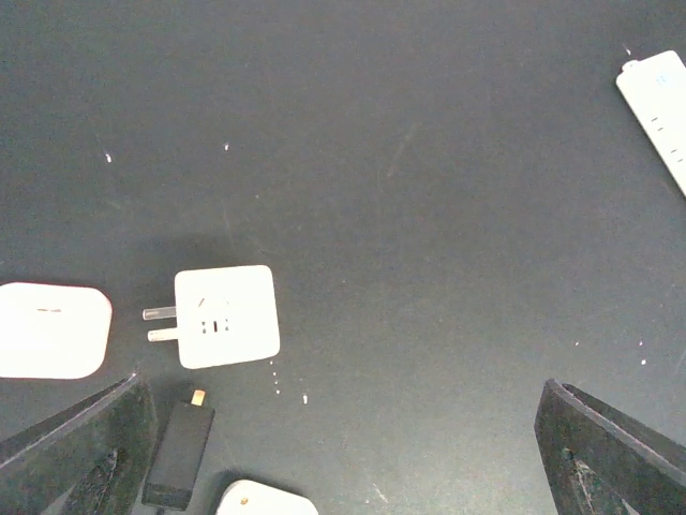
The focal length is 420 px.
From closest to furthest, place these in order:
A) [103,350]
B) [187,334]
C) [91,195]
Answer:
1. [187,334]
2. [103,350]
3. [91,195]

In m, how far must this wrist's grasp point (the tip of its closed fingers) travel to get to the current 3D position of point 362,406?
0.23

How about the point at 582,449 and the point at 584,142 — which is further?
the point at 584,142

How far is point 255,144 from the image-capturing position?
0.34m

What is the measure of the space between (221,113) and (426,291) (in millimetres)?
224

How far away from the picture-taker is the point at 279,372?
30.3 cm

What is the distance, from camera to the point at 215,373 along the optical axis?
0.956ft

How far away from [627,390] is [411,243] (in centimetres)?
24.9

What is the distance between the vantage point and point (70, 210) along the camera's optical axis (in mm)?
291

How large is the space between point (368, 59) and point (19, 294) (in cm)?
33.9

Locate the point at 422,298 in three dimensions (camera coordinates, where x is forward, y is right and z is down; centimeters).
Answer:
(35.1, 6.6, 3.2)

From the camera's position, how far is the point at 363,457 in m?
0.30

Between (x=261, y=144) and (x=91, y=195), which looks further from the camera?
(x=261, y=144)

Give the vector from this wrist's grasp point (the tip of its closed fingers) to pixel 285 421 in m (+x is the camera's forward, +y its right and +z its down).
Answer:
(0.201, -0.042, 0.080)

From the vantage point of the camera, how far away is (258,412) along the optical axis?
0.961ft

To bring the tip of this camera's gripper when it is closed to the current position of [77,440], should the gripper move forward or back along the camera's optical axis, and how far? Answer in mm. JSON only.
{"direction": "back", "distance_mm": 27}

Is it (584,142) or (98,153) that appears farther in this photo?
(584,142)

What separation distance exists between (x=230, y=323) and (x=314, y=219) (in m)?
0.12

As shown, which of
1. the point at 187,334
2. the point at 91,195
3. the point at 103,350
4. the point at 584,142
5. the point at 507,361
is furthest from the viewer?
the point at 584,142

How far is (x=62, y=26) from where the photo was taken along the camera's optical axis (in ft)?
1.06

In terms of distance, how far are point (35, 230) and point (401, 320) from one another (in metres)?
0.27

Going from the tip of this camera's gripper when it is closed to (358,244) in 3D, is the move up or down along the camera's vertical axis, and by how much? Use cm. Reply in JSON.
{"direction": "up", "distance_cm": 4.7}

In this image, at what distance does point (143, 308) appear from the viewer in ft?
0.95

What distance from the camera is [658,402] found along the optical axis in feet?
1.29

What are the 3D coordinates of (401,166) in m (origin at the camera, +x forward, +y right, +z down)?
(0.378, 0.052, -0.084)

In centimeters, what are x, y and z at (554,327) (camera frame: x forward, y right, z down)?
(38.1, 19.2, 6.1)

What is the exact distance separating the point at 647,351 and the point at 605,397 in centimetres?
7.5
